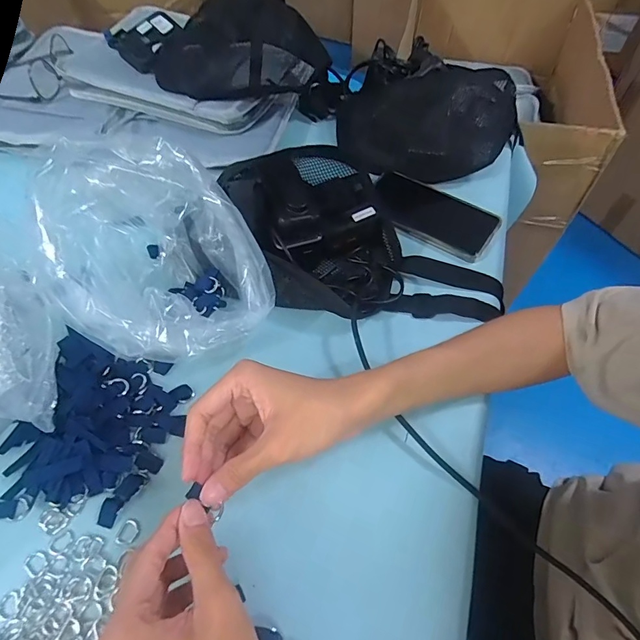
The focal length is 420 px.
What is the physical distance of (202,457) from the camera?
313 millimetres

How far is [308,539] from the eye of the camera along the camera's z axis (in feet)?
1.083

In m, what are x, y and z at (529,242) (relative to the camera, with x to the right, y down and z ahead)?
(0.435, -0.162, 0.868)

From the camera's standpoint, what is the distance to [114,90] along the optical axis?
0.593 m

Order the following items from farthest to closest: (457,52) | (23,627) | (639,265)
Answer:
(639,265) > (457,52) > (23,627)

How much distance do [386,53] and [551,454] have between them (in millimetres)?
1047

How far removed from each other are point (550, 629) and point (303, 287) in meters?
0.425

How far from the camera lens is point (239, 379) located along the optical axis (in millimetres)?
306

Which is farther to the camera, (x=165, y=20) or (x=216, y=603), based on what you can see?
(x=165, y=20)

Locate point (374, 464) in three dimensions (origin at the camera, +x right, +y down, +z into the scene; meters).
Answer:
(0.048, 0.125, 0.361)

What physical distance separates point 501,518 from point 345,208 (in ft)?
1.366

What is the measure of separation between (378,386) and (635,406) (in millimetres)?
241

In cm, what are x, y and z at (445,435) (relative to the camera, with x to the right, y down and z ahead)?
(11.5, 10.6, 38.3)

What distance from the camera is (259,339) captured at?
42.8cm

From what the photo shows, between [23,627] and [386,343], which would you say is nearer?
[23,627]

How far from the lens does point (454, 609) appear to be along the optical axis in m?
0.305

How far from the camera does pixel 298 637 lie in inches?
11.79

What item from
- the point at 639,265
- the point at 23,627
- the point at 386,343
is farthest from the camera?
the point at 639,265

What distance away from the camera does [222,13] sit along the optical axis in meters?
0.564

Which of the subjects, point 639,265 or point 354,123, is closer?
point 354,123

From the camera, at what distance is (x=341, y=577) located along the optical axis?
0.319 meters

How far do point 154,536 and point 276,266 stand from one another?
25.4 centimetres

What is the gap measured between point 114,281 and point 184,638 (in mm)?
305
